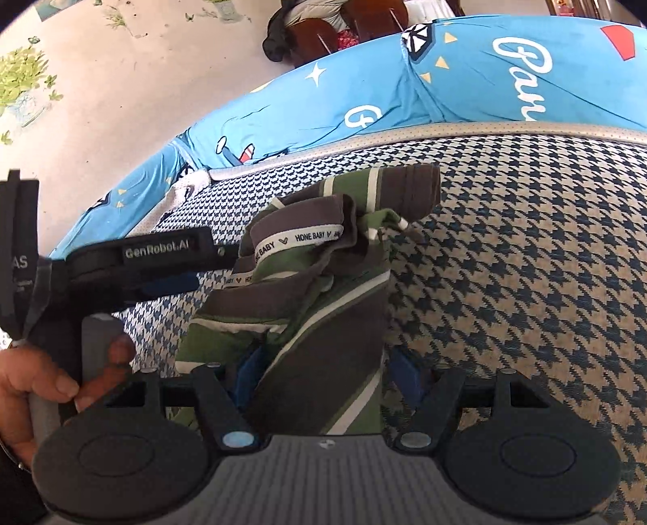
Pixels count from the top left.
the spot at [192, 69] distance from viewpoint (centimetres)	111
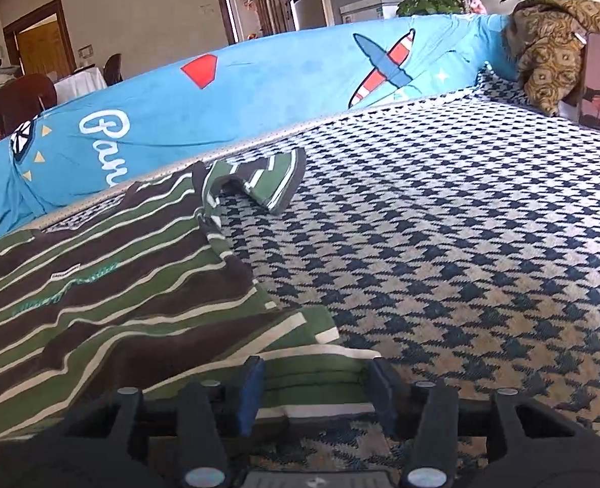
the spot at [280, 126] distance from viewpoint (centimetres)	58
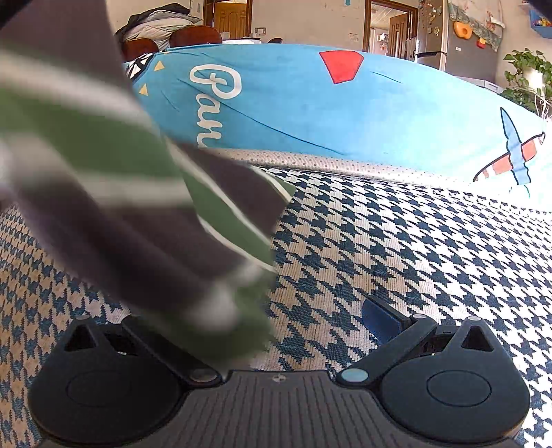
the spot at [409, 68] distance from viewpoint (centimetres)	26
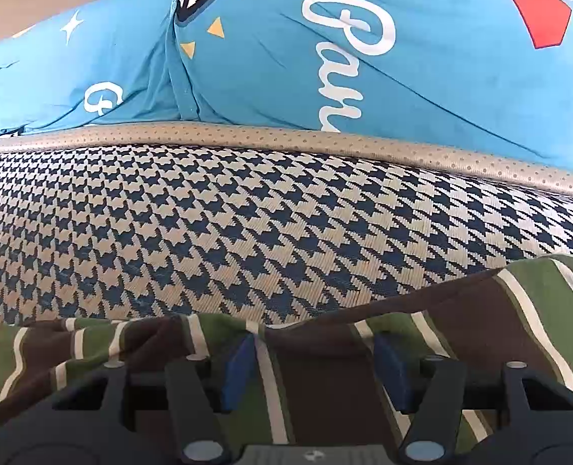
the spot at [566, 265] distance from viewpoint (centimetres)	14
